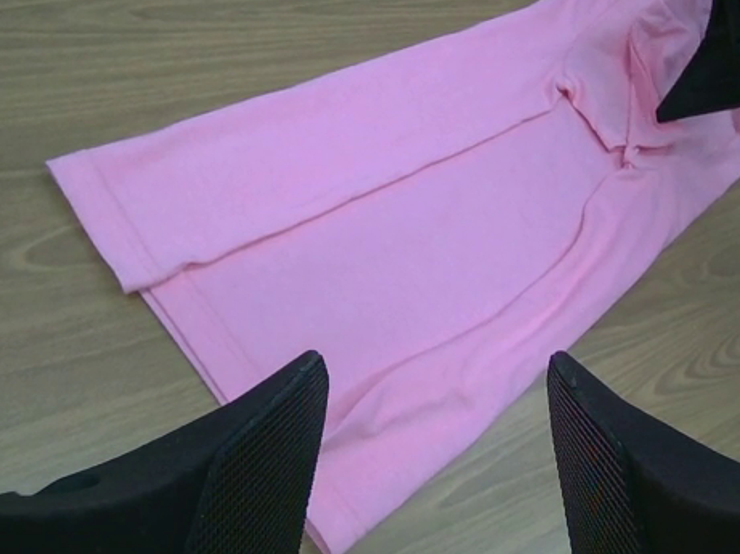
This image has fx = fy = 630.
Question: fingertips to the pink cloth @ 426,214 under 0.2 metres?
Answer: No.

